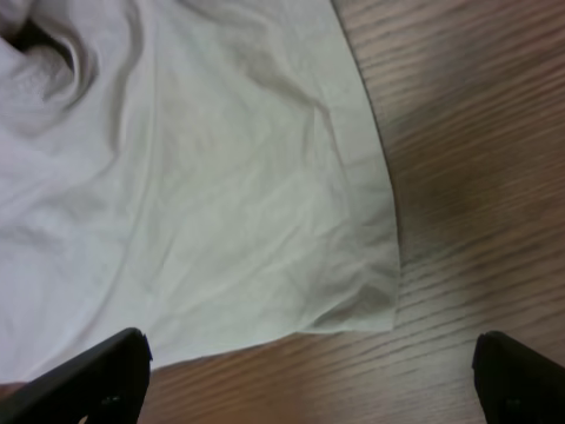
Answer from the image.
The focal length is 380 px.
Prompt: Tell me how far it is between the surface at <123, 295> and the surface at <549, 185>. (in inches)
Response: about 12.9 inches

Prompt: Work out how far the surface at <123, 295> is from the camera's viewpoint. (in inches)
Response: about 13.1 inches

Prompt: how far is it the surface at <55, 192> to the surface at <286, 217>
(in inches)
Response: about 7.7 inches

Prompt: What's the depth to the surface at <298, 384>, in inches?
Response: about 12.1 inches

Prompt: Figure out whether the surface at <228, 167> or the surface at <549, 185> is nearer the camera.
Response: the surface at <549, 185>

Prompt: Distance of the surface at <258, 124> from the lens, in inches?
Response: about 10.2 inches

